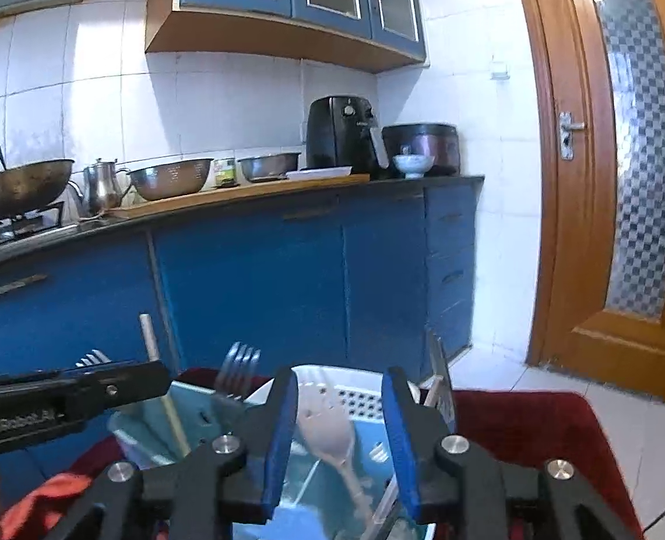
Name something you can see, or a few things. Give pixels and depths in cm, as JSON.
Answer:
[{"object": "white perforated basket", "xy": [357, 390], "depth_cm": 32.1}, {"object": "white plastic fork", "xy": [331, 431], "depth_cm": 17.6}]

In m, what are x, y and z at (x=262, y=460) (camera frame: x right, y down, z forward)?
(-0.017, 0.044, 0.074)

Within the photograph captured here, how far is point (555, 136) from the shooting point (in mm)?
1082

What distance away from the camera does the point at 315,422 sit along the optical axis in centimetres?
17.7

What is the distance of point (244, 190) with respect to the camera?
2.289ft

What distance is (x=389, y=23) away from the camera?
46.57 inches

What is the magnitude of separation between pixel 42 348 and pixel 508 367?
5.282ft

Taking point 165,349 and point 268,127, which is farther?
point 268,127

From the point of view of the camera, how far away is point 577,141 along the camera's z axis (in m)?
1.022

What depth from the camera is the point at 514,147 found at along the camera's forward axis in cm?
123.1

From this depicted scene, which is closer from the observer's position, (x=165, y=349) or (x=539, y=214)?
(x=165, y=349)

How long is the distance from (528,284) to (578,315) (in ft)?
0.834

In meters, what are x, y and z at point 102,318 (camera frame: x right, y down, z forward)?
(-0.416, 0.082, 0.547)

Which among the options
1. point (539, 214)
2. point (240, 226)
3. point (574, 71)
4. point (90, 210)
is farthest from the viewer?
point (539, 214)

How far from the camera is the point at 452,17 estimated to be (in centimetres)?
122.3

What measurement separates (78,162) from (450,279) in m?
1.378

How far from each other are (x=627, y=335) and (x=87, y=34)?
7.128 feet

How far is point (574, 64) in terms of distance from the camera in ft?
3.051
